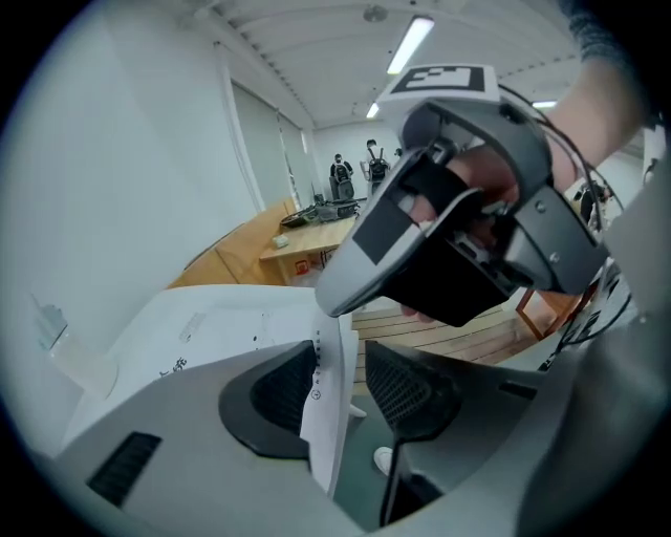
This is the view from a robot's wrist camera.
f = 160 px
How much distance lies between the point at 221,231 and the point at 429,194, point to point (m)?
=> 1.122
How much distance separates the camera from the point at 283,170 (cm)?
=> 246.0
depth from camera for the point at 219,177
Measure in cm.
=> 82.6
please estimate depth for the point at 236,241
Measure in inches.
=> 35.0
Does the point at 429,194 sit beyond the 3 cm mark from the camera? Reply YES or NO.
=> YES
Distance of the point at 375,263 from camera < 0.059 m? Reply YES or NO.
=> NO
